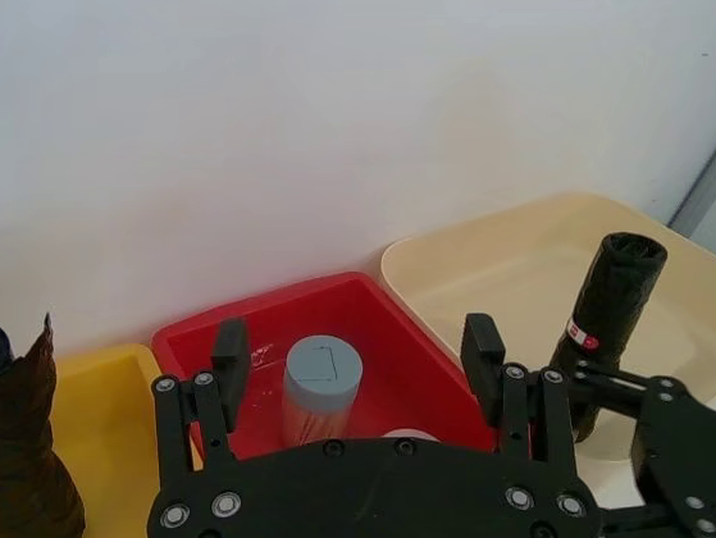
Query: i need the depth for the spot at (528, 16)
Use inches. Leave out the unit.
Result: 15.5
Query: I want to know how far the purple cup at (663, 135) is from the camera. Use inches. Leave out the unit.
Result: Not in frame
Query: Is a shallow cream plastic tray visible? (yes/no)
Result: Yes
